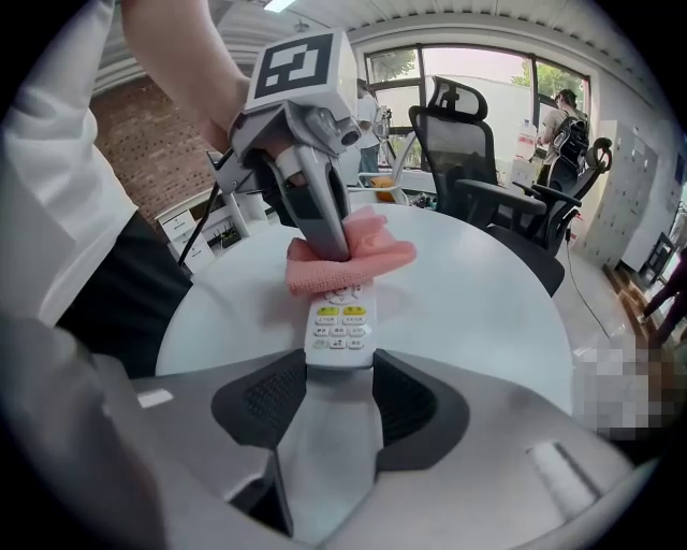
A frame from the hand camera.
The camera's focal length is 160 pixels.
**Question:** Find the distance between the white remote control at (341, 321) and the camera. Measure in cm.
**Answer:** Roughly 11.6cm

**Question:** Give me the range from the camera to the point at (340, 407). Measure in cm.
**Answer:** Roughly 9.0cm

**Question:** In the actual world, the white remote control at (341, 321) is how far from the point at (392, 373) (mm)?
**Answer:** Roughly 50mm

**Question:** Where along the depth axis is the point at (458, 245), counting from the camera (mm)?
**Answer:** Roughly 200mm

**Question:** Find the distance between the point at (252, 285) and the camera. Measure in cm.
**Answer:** Roughly 19.5cm

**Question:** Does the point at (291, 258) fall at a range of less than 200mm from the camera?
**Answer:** Yes

